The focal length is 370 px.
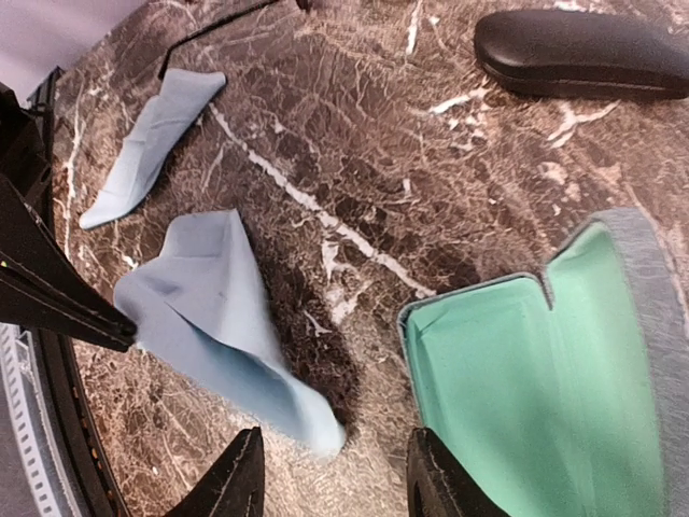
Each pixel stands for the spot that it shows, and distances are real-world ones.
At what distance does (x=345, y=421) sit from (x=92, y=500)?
0.206 metres

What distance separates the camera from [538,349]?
0.479 feet

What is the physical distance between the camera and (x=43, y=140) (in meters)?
0.326

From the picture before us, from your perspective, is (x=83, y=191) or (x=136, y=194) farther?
(x=83, y=191)

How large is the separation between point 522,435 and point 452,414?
35mm

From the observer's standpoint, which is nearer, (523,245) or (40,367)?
(523,245)

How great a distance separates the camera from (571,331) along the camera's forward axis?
129 mm

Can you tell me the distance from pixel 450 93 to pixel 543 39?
67 mm

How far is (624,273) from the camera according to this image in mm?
75

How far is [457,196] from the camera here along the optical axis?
0.599 ft

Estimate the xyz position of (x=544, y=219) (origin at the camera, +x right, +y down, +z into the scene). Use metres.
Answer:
(0.107, -0.020, 0.167)

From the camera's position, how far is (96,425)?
0.666 feet

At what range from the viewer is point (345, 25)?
24.3cm

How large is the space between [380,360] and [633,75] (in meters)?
0.212

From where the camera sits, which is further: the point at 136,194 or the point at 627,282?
the point at 136,194

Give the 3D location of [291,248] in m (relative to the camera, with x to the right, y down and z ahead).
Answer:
(-0.023, -0.006, 0.200)

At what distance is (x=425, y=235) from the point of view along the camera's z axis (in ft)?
0.595

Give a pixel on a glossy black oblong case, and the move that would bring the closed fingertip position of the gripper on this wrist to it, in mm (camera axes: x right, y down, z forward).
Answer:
(587, 52), offset (139, -166, 54)
